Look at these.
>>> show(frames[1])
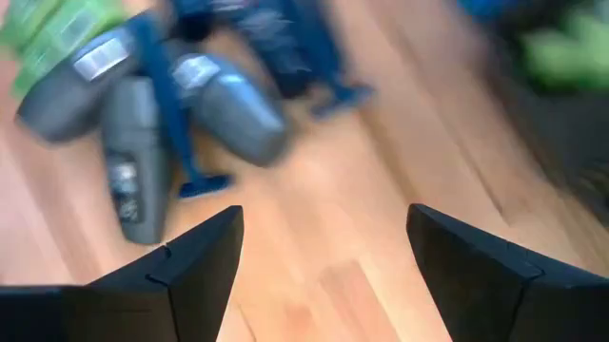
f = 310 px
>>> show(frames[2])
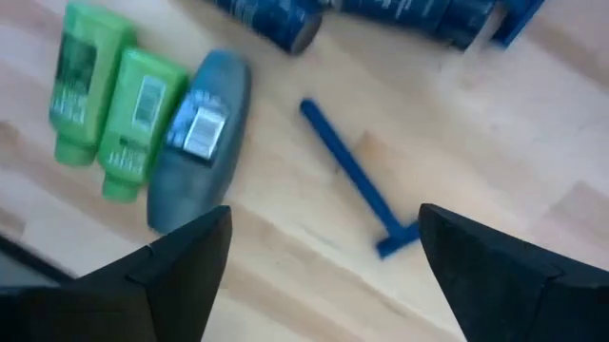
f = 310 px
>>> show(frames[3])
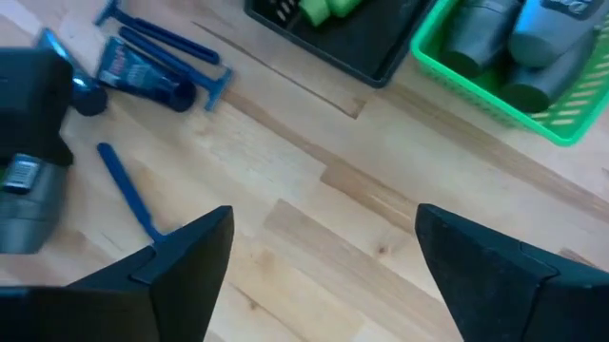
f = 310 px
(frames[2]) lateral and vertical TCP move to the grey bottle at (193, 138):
left by 7.3 centimetres, up by 1.1 centimetres
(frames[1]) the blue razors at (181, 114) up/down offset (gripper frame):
up by 2.0 centimetres
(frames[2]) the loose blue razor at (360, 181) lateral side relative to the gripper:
right
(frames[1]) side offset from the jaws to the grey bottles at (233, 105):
left by 5.2 centimetres
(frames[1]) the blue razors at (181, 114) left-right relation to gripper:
left
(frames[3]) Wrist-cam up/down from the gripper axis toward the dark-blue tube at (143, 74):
up
